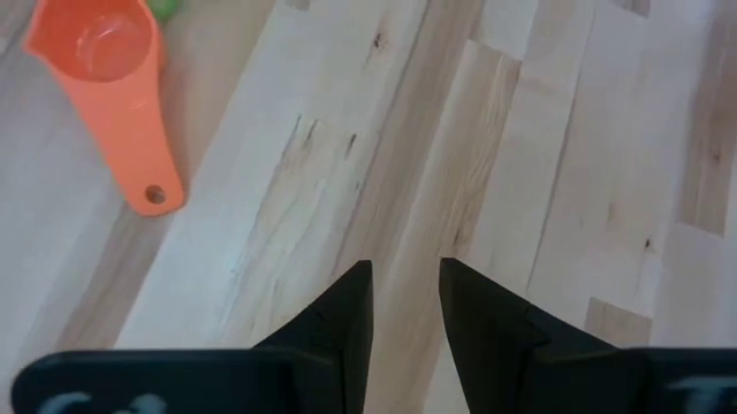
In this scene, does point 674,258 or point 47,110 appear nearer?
point 47,110

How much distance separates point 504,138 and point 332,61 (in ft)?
0.42

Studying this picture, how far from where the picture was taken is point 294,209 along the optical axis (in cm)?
22.8

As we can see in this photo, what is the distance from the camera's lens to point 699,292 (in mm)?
253

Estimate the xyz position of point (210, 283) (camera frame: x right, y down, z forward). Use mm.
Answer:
(-93, 42, 214)

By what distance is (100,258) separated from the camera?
20.9 cm

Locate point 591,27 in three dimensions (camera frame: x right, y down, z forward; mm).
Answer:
(168, -141, 283)

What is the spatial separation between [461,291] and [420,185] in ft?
0.53

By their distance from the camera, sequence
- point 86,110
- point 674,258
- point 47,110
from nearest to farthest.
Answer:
point 86,110
point 47,110
point 674,258

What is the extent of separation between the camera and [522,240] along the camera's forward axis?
0.24m

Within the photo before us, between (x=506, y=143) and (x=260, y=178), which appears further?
(x=506, y=143)

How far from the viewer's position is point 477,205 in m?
0.24

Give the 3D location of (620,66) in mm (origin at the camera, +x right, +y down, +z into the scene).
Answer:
(188, -110, 280)

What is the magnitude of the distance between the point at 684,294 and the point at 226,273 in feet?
0.99

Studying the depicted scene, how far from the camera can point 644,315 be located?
0.804 feet

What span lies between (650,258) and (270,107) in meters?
0.28

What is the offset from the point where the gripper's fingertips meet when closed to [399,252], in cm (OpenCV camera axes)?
(0.7, 0.7, 12.2)

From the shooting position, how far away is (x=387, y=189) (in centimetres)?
23.8

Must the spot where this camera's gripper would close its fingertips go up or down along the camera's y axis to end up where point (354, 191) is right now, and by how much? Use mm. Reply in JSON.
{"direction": "up", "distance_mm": 31}

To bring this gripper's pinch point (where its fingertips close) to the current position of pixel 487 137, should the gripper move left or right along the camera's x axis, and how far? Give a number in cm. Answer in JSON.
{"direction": "right", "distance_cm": 6.9}

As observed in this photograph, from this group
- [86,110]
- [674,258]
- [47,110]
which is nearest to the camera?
[86,110]

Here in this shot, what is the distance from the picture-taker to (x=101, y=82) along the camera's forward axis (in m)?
0.20

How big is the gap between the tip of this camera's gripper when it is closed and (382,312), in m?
0.12

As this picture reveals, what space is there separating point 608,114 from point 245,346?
0.957 ft

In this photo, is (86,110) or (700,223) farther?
(700,223)

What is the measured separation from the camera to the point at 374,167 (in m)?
0.24

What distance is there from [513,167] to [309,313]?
21.6cm
